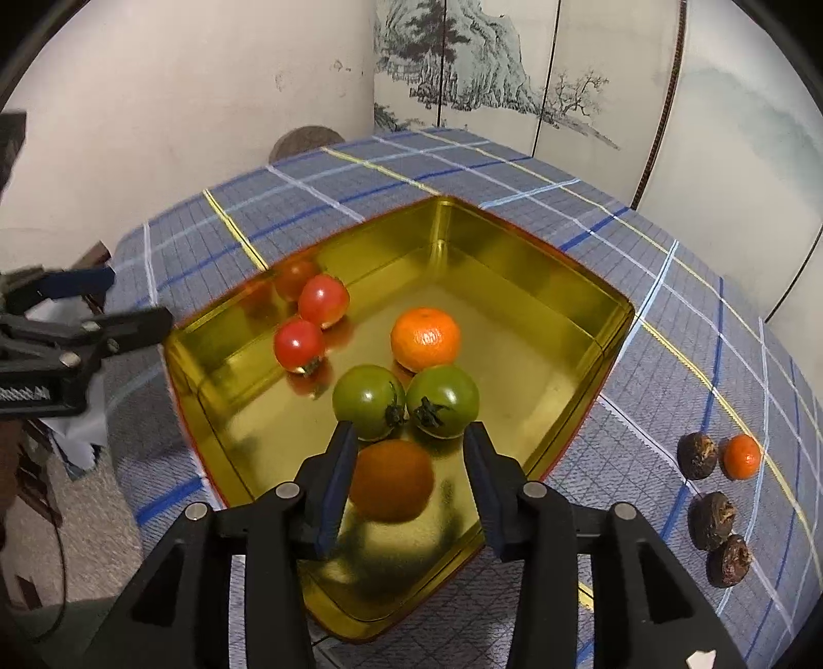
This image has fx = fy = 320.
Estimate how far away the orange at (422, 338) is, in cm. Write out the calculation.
Real size ≈ 3.8 cm
Edge pixels: (391, 346), (459, 329)
Apparent size = √((459 - 391)² + (346 - 329)²) = 70 px
Depth = focal length × real size / apparent size = 320 × 3.8 / 70 = 17.4 cm
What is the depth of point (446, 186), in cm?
36.1
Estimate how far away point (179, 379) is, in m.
0.13
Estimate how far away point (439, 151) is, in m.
0.46
